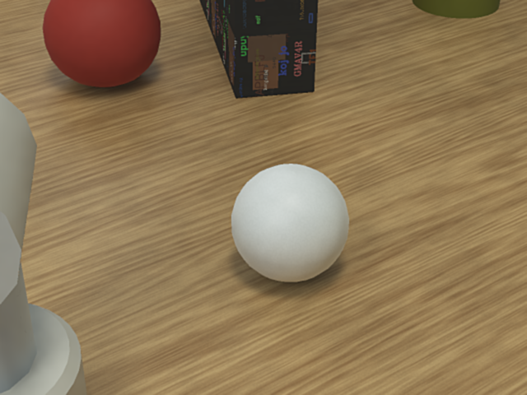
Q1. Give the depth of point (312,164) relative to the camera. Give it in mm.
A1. 536 mm

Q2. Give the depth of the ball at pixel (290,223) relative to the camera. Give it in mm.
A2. 408 mm

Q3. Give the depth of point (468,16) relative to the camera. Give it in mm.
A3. 728 mm

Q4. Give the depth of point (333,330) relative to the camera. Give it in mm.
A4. 414 mm

